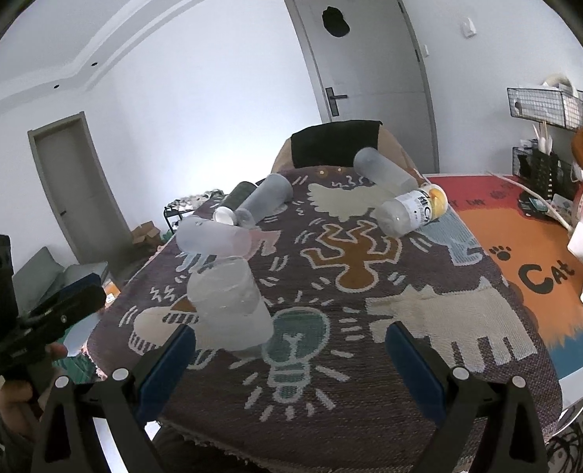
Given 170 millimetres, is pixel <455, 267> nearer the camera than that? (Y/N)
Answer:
N
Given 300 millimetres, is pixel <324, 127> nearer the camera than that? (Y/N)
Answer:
N
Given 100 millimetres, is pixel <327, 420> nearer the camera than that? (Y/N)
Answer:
N
